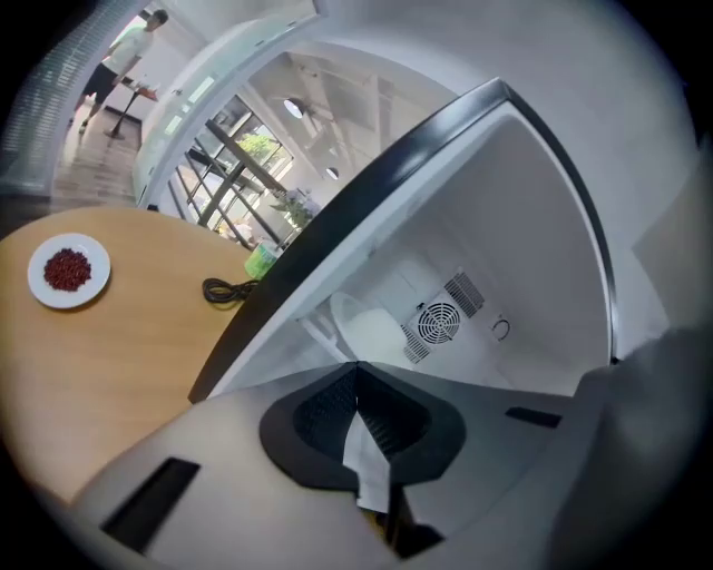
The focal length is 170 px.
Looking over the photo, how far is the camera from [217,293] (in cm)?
31.7

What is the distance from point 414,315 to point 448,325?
6.7cm

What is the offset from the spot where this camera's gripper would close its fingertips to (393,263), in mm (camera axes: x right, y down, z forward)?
(62, -84, 177)

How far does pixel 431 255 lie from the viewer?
27.7 cm

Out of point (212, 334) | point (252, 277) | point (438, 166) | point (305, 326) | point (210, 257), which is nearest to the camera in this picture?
point (438, 166)

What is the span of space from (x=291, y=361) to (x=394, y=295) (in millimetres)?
234

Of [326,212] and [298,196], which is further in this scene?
[298,196]

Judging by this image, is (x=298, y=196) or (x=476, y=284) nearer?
(x=476, y=284)

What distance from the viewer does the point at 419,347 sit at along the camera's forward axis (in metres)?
0.30

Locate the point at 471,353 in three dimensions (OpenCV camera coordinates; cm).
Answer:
(24.3, 15.0, 28.9)

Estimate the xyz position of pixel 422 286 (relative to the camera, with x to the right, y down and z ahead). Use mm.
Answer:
(123, 10, 287)

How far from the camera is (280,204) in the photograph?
19.98 inches

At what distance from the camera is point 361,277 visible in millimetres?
295

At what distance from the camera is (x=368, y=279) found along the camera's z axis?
0.29 metres

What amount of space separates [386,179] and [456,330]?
1.008 feet

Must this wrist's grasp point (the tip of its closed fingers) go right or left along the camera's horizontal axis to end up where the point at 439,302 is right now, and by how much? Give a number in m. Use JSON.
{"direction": "right", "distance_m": 0.146}

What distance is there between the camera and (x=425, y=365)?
0.30 meters

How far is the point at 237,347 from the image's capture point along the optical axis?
0.11 meters

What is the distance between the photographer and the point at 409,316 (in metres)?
0.30

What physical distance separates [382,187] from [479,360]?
1.285 feet

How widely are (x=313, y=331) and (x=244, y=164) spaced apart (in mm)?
1291

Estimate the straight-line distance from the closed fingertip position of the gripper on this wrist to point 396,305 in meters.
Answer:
0.20

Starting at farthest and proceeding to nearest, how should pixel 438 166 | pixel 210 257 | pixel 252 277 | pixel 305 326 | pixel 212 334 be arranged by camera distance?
1. pixel 252 277
2. pixel 210 257
3. pixel 212 334
4. pixel 305 326
5. pixel 438 166

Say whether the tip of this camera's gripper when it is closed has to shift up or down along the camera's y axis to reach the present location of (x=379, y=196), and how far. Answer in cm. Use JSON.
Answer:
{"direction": "up", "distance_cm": 9.7}

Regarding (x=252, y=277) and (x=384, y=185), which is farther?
(x=252, y=277)

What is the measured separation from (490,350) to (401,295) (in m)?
0.24

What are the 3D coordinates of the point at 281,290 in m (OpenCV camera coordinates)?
(-0.043, 0.005, 0.095)
